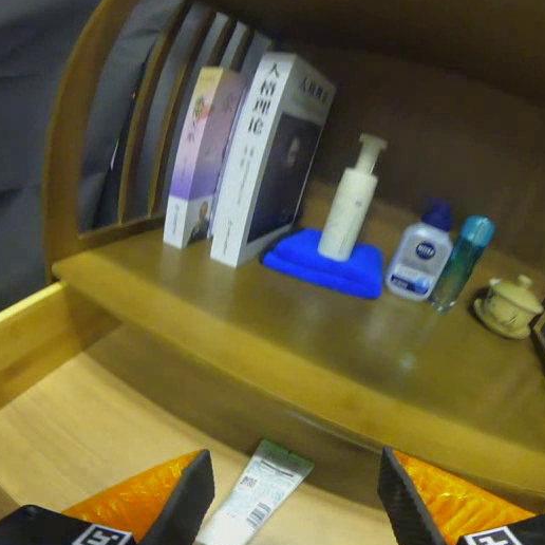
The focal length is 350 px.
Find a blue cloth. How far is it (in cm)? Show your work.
Pixel: (352, 277)
Edge pixels: (275, 247), (381, 275)
Span in pixels = √((381 - 275)² + (275 - 247)²) = 110 px
True span ≈ 11.7 cm
Distance from the camera = focal length × true span / span in pixels = 350 × 11.7 / 110 = 37.2 cm
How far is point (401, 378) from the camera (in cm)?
25.9
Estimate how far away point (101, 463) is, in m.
0.232
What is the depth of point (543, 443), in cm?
22.3
